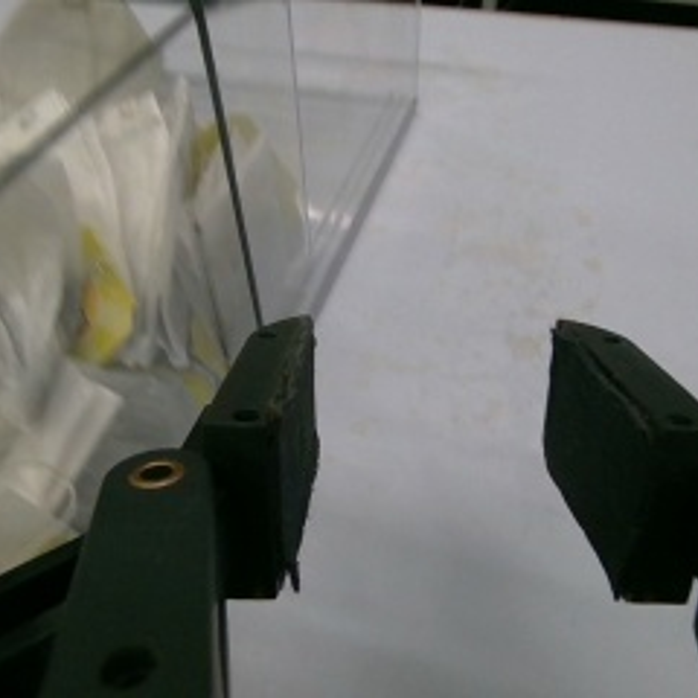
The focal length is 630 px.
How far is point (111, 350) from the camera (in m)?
0.128
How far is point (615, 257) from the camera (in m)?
0.228
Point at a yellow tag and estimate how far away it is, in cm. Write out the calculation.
Position in the image: (109, 303)
Opposite edges: (103, 362), (109, 255)
Apparent size = √((109 - 103)² + (362 - 255)²) = 107 px
Real size ≈ 2.2 cm
Depth = focal length · real size / apparent size = 630 · 2.2 / 107 = 13.0 cm
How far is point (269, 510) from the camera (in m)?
0.069
